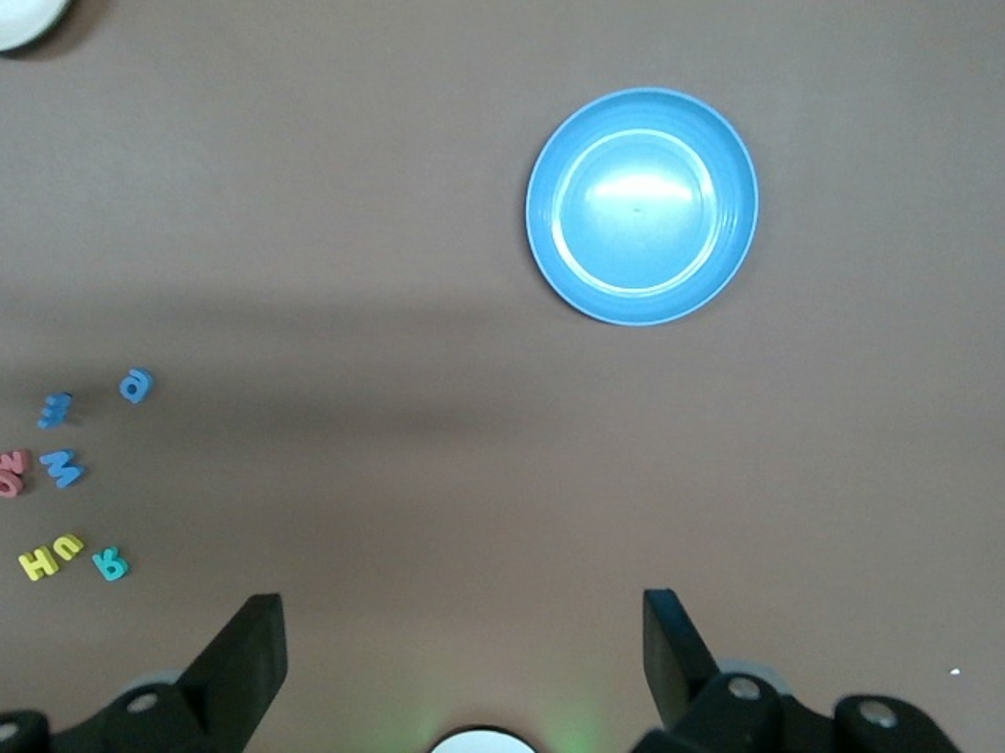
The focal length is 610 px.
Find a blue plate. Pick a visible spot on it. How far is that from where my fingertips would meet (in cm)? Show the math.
Where the fingertips would meet: pixel (466, 600), depth ≈ 16.4 cm
Blue plate: pixel (644, 184), depth ≈ 53.1 cm
Ahead = object depth - fingertip depth = 53.1 - 16.4 = 36.7 cm
Right of the fingertips ≈ 13.2 cm
Down from the fingertips ≈ -23.0 cm
Straight-line distance = sqrt(ahead^2 + right^2 + down^2) = sqrt(36.7^2 + 13.2^2 + (-23.0)^2) = 45.3 cm
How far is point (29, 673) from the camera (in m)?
0.702
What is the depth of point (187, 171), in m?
0.555
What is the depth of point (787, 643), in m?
0.637
